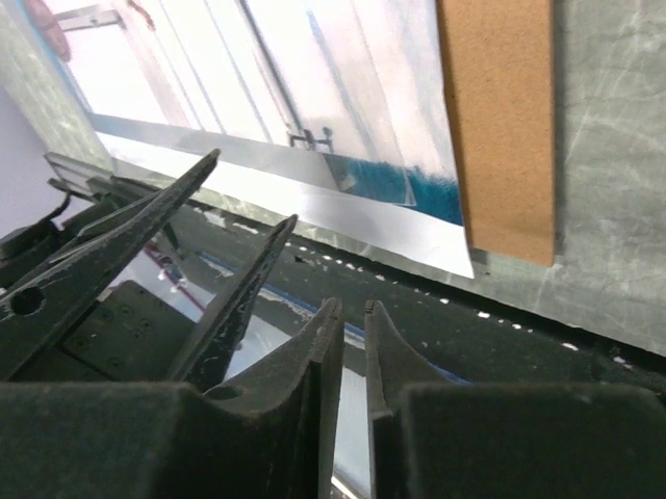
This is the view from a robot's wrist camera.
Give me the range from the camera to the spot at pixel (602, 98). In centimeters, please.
I'd estimate 10.8 cm.
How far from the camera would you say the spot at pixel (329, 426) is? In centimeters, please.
Close to 10.7 cm.
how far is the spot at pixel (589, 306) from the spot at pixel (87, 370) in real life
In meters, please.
That's roughly 0.185 m.
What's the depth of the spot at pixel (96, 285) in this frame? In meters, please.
About 0.159 m.
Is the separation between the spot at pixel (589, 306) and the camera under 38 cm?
Yes.
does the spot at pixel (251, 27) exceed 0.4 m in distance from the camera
No.
